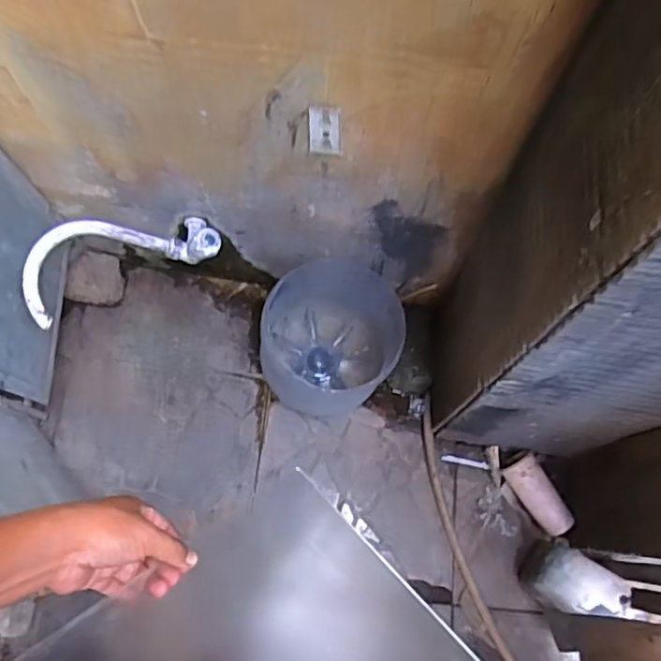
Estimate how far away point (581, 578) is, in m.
1.078
